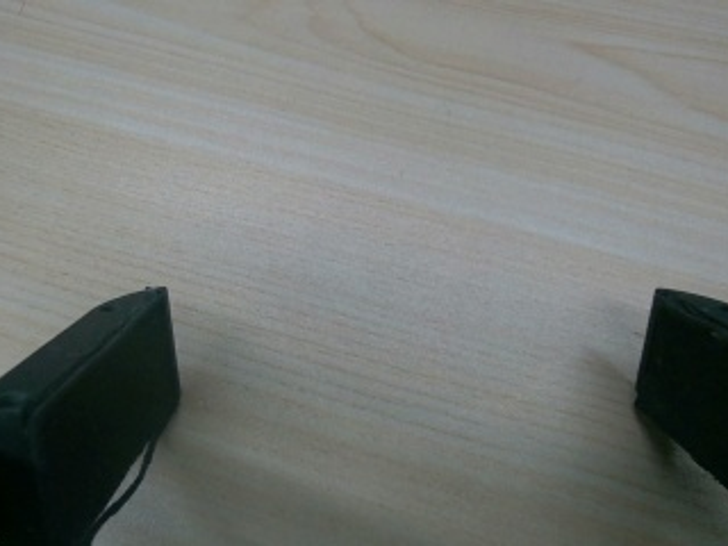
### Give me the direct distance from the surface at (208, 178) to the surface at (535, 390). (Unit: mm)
91

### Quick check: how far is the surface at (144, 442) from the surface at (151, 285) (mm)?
43

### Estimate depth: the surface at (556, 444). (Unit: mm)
95

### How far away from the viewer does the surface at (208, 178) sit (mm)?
124

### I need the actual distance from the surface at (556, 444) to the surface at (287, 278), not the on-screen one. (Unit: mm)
65

